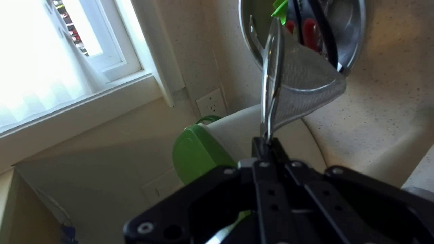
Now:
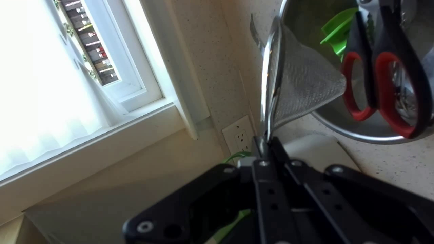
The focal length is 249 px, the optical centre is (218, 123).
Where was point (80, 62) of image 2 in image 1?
[64, 31]
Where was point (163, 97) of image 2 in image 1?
[142, 69]
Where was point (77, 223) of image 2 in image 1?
[62, 179]
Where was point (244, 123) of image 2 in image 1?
[216, 95]
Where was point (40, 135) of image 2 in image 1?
[26, 98]
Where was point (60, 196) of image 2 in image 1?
[47, 154]
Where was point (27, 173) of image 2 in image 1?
[16, 131]
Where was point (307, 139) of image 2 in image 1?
hidden
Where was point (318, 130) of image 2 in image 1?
hidden
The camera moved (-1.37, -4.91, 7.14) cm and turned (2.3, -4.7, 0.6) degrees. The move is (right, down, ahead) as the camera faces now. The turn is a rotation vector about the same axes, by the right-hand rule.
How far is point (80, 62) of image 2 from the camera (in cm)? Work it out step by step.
Match in image 1: (64, 31)
Lens distortion: small
With the camera's turn undone = (64, 31) rotated by (-2.3, 4.7, -0.6) degrees = (92, 47)
Disparity in y = 47 − 62 = -15 px
Pixels from centre = 47 − 123 = -76 px
Depth = (focal length × move down − pixels from centre × move ahead) ÷ disparity = (249 × (-4.91) − (-76) × 7.14) ÷ (-15) = (-1222.59 − (-542.64)) ÷ (-15) = -679.95 ÷ (-15) = 45.3 cm
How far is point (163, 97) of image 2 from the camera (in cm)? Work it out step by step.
Match in image 1: (142, 69)
Lens distortion: small
With the camera's turn undone = (142, 69) rotated by (-2.3, 4.7, -0.6) degrees = (164, 81)
Disparity in y = 81 − 97 = -16 px
Pixels from centre = 81 − 123 = -42 px
Depth = (focal length × move down − pixels from centre × move ahead) ÷ disparity = (249 × (-4.91) − (-42) × 7.14) ÷ (-16) = (-1222.59 − (-299.88)) ÷ (-16) = -922.71 ÷ (-16) = 57.7 cm
